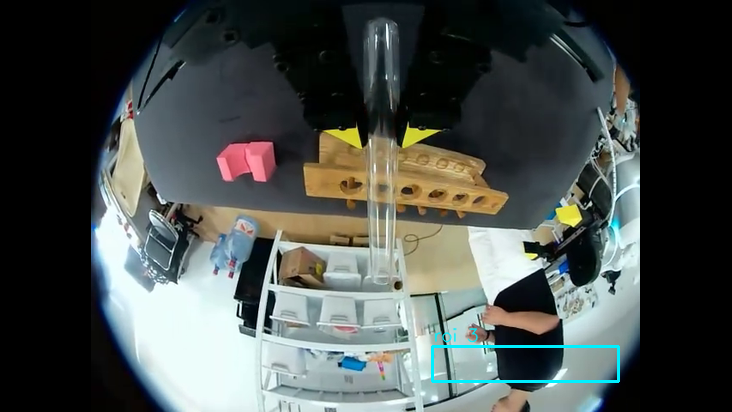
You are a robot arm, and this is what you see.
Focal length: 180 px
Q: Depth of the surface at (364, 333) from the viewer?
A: 1435 millimetres.
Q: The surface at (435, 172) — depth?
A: 243 millimetres.
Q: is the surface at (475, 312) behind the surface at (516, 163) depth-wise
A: Yep.
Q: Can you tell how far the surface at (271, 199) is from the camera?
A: 285 millimetres.
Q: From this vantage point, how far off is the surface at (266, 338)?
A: 869 millimetres.
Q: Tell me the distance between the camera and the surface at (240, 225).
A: 1271 millimetres.
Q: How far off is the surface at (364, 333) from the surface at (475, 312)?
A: 3401 millimetres.
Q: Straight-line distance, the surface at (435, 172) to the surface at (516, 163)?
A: 169 millimetres.
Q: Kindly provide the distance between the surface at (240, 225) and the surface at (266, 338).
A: 971 millimetres.
